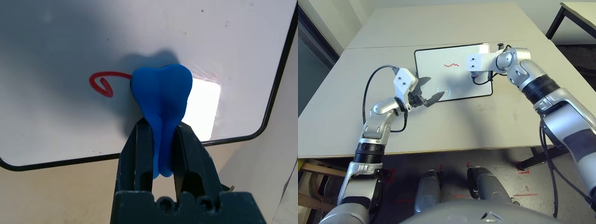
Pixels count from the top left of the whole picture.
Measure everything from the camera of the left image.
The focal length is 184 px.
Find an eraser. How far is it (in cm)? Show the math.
Position in the image: (161, 98)
Endpoints: (159, 68), (170, 175)
Apparent span = √((170 - 159)² + (175 - 68)²) = 108 px
Real span ≈ 6.6 cm
Distance = focal length · real span / apparent span = 184 · 6.6 / 108 = 11.2 cm
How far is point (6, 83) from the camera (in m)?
0.113
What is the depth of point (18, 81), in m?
0.114
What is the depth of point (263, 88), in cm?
13.7
